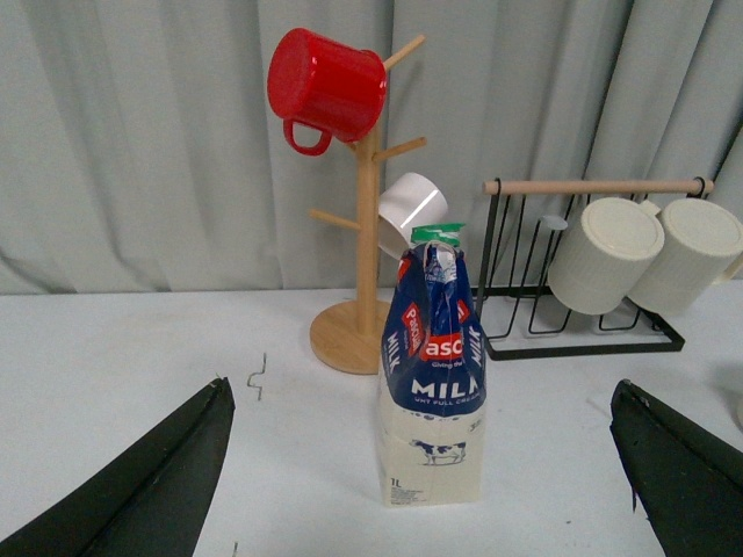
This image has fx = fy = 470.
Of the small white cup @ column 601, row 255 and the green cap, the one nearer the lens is the green cap.
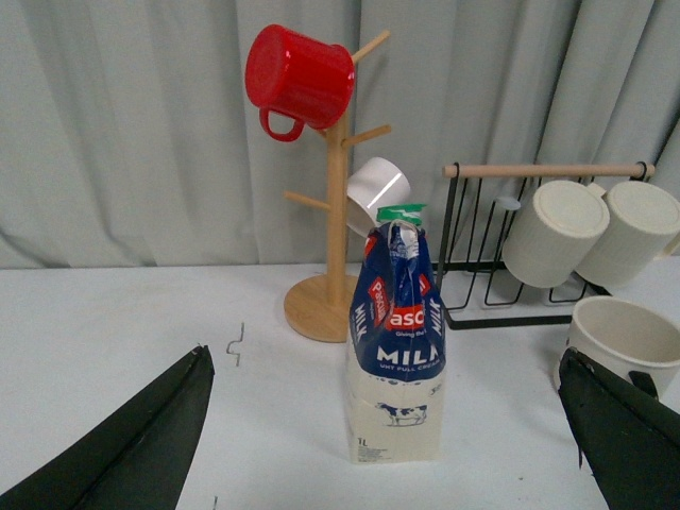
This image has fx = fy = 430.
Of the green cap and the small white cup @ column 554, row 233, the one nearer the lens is the green cap.
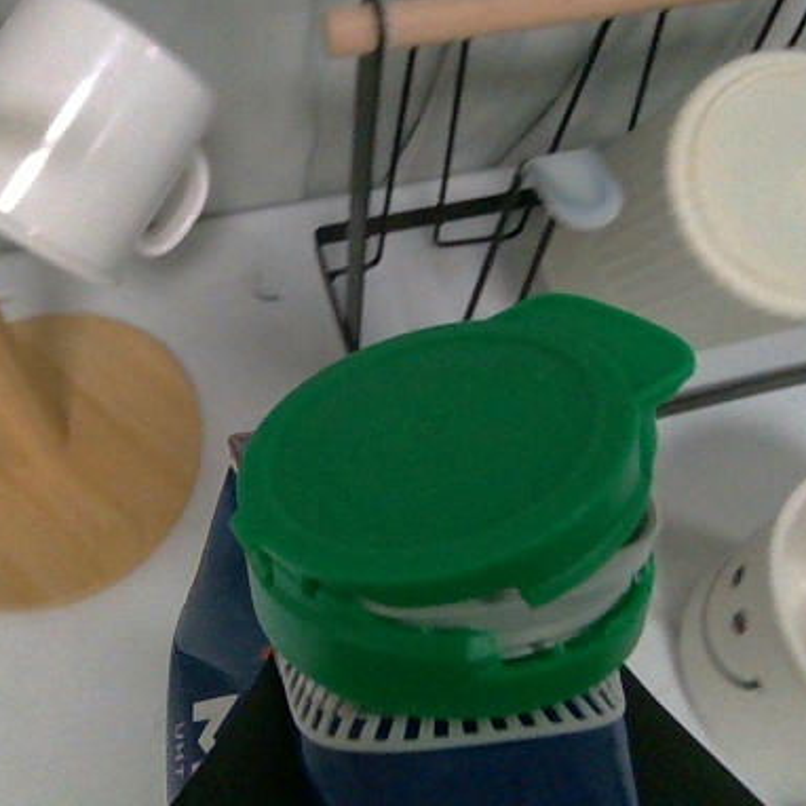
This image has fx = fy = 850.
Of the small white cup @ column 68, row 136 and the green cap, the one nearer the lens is the green cap.
